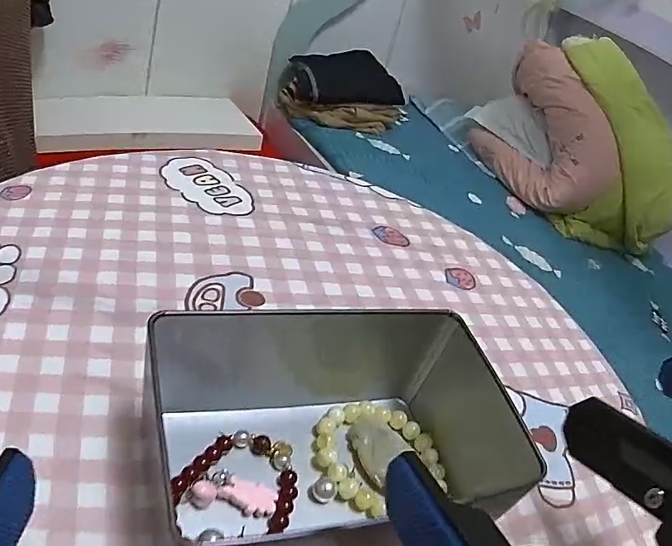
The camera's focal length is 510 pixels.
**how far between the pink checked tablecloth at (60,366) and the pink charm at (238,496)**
It's about 113 millimeters.

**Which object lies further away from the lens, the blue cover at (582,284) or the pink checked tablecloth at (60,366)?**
I'd go with the blue cover.

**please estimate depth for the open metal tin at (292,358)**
It's 222 millimeters away.

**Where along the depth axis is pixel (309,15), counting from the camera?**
The camera is 1440 millimeters from pixel (309,15).

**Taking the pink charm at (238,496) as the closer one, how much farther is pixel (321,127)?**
Looks like 1188 millimeters.

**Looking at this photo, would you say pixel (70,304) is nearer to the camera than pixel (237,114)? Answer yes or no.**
Yes.

